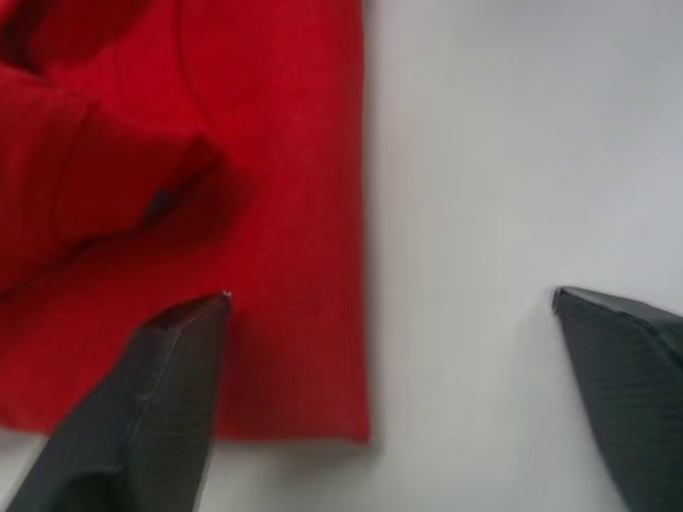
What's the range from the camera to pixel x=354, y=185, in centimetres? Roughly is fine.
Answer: ~11 cm
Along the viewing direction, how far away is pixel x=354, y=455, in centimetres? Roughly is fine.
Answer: ~10 cm
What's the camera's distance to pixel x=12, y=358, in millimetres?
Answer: ~124 mm
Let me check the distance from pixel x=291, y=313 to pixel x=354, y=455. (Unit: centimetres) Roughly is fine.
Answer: ~3 cm
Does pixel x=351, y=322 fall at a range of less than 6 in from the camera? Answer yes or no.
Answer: Yes
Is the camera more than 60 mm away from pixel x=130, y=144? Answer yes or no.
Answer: Yes
